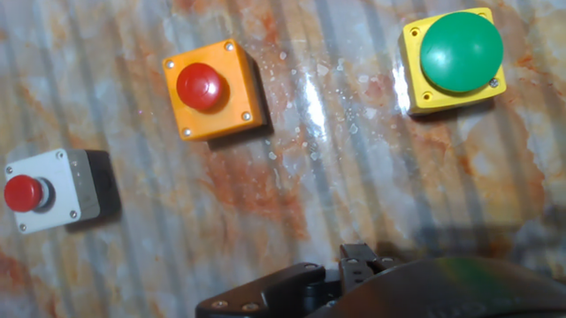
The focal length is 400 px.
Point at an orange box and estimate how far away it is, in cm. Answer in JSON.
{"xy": [233, 115], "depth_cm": 35.9}
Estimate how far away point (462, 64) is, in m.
0.304
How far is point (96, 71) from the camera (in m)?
0.453
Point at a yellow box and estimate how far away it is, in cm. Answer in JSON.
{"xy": [431, 100], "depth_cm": 32.9}
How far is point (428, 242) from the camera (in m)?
0.393
